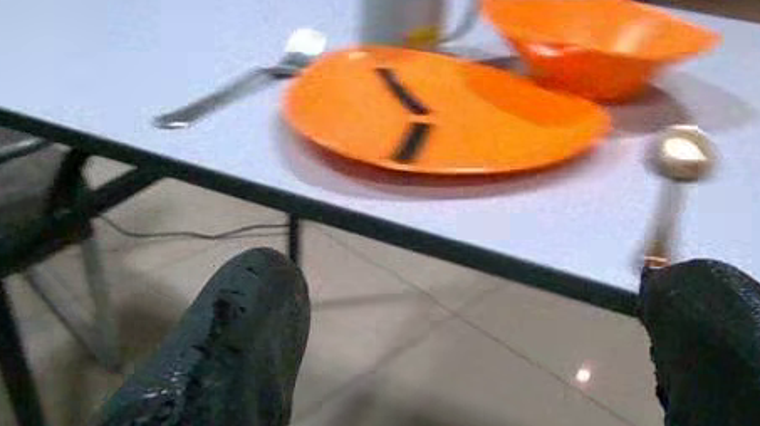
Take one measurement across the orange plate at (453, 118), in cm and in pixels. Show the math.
Physical size ≈ 21.4 cm
Opposite edges: (289, 91), (593, 141)
Size in the image = √((593 - 289)² + (141 - 91)²) = 308 px
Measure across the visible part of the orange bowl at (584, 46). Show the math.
Physical size ≈ 15.9 cm
Opposite edges: (514, 48), (714, 45)
Size in the image = √((714 - 514)² + (48 - 45)²) = 200 px
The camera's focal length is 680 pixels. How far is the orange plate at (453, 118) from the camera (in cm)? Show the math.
Distance = focal length × physical size / size in the image = 680 × 21.4 / 308 = 47.2 cm
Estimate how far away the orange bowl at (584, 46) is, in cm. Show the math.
Distance = focal length × physical size / size in the image = 680 × 15.9 / 200 = 54.1 cm
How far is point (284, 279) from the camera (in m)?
0.092
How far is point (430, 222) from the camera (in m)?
0.382
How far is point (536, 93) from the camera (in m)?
0.539
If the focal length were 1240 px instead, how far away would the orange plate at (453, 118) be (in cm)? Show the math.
Distance = focal length × physical size / size in the image = 1240 × 21.4 / 308 = 86.2 cm
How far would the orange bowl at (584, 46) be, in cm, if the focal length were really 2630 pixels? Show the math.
Distance = focal length × physical size / size in the image = 2630 × 15.9 / 200 = 209.1 cm
